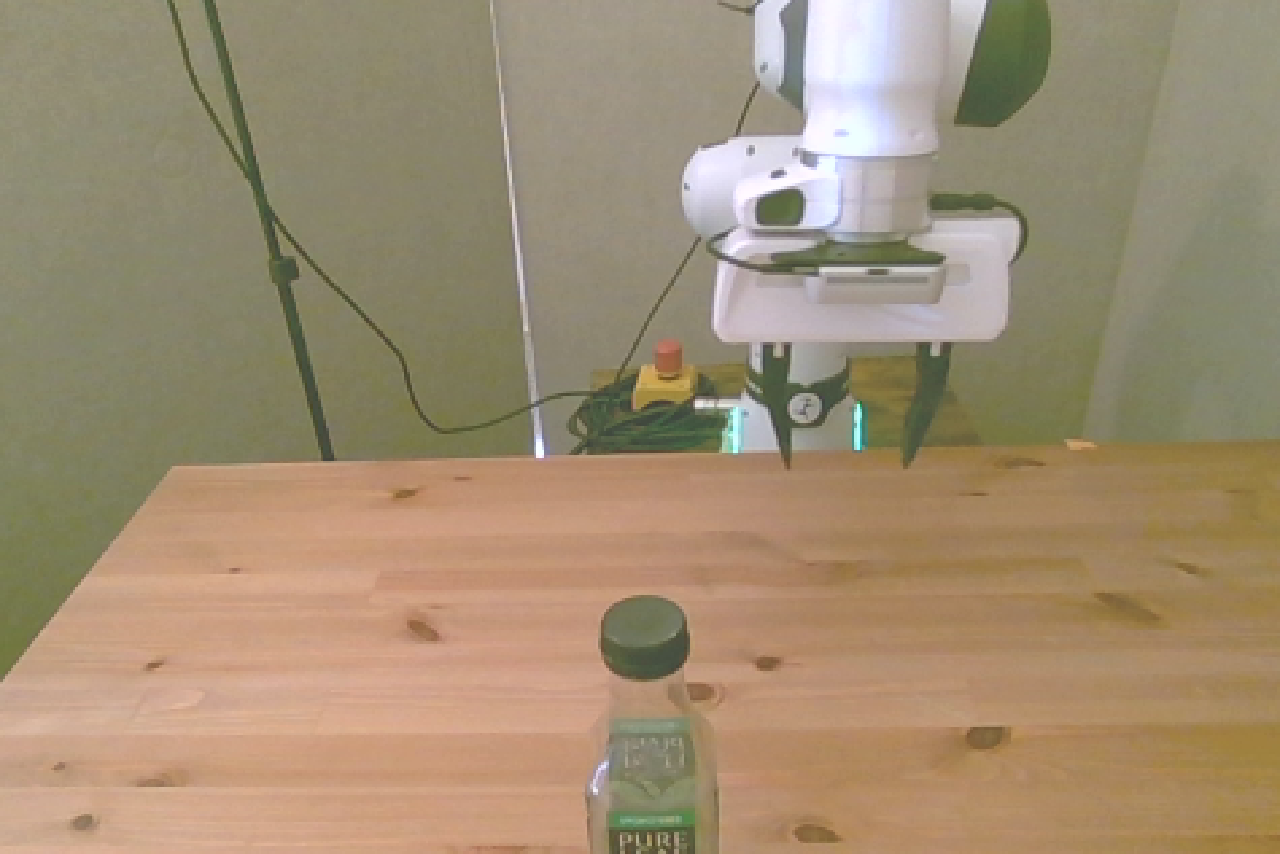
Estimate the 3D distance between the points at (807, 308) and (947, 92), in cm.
17.0
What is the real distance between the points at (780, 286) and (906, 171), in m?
0.108
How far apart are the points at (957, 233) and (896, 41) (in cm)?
13.0
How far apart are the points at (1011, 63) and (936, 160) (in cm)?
9.8
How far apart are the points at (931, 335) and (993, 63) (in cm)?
17.8
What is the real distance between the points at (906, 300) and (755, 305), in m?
0.100
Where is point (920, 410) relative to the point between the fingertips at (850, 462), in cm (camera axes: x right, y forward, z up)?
4.3, -3.2, 3.4
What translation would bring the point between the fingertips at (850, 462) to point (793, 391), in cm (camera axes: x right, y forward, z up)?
-4.7, -3.4, 4.7
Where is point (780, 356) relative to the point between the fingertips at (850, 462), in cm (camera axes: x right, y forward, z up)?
-5.8, -4.6, 7.0
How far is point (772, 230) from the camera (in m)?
0.673
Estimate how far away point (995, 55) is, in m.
0.686
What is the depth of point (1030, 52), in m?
0.689
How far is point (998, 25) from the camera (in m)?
0.681
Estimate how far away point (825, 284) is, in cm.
70.2
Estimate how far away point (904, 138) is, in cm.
63.7
